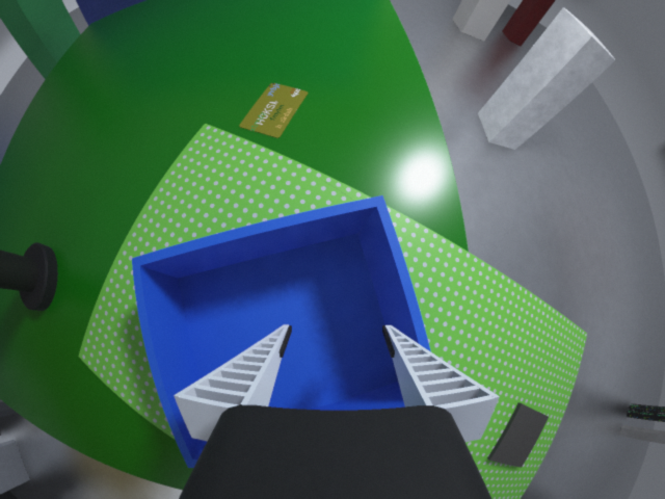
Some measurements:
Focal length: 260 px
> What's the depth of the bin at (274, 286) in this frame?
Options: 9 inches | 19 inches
9 inches
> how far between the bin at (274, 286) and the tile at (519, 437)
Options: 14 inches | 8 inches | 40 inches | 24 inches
14 inches
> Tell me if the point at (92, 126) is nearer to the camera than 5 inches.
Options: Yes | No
No
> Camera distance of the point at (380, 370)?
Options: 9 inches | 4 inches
9 inches
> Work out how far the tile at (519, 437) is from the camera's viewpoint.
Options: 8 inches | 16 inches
8 inches
